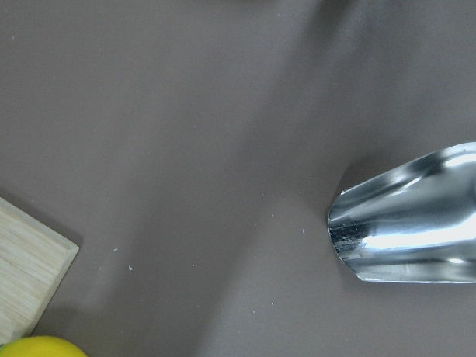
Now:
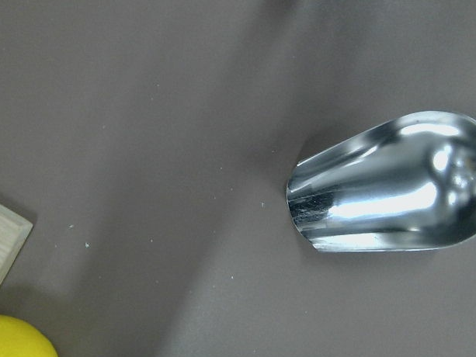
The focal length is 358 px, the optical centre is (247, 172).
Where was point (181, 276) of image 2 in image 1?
[221, 301]
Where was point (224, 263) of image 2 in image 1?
[265, 289]
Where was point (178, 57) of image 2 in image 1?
[221, 85]
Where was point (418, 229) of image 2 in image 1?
[465, 261]
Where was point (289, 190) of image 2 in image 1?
[330, 219]
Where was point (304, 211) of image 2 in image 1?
[345, 238]
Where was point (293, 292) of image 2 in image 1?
[334, 319]
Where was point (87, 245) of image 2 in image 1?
[130, 269]
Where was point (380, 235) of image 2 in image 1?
[424, 266]
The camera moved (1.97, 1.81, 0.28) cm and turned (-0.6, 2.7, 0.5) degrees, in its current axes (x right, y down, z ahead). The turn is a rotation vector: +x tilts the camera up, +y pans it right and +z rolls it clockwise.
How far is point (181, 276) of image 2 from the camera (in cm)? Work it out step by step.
Match in image 1: (221, 301)
Lens distortion: small
Without the rotation = (221, 301) rotated by (0.6, -2.7, -0.5) degrees = (205, 298)
Disparity in x = 205 - 181 = 24 px
Pixels from centre = 205 - 247 = -42 px
Depth = (focal length × move right - pixels from centre × move ahead) / disparity = (358 × 1.97 - (-42) × 0.28) / 24 = (705.26 - (-11.76)) / 24 = 717.02 / 24 = 29.9 cm
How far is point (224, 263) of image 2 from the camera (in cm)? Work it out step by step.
Match in image 1: (265, 289)
Lens distortion: small
Without the rotation = (265, 289) rotated by (0.6, -2.7, -0.5) degrees = (249, 285)
Disparity in x = 249 - 224 = 25 px
Pixels from centre = 249 - 247 = 2 px
Depth = (focal length × move right - pixels from centre × move ahead) / disparity = (358 × 1.97 - 2 × 0.28) / 25 = (705.26 - 0.56) / 25 = 704.7 / 25 = 28.2 cm
